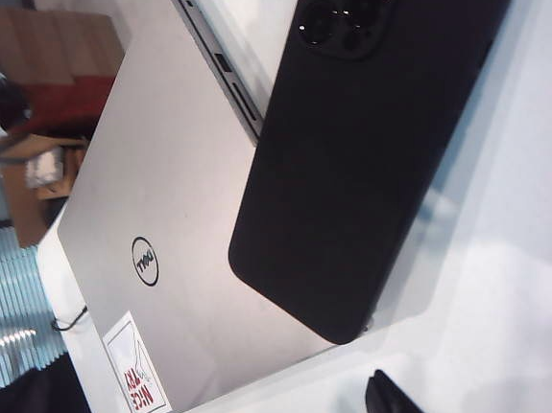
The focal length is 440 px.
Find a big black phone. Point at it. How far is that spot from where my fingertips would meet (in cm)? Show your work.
Where the fingertips would meet: at (209, 385), depth: about 9.6 cm
Big black phone: at (382, 63), depth: about 17.0 cm
Forward = object depth - fingertip depth = 17.0 - 9.6 = 7.4 cm
Right of the fingertips: about 6.0 cm
Down from the fingertips: about -9.6 cm
Distance = sqrt(forward^2 + right^2 + down^2) = sqrt(7.4^2 + 6.0^2 + (-9.6)^2) = 13.5 cm
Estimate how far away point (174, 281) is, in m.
0.316
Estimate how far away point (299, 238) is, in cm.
20.3
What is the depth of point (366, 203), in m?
0.181
